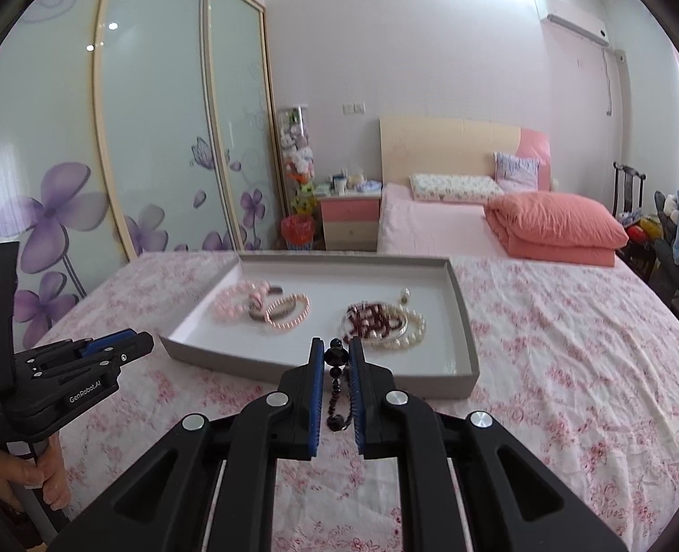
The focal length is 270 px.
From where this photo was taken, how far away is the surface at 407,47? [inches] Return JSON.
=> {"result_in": 60.5}
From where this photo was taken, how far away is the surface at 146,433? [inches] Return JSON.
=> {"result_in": 7.1}
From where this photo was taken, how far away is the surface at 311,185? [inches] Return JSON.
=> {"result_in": 82.8}
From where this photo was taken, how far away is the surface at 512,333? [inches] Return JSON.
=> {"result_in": 10.4}
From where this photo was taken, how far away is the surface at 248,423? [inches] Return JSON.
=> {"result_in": 2.4}
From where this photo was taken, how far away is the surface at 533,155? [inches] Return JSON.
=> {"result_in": 65.8}
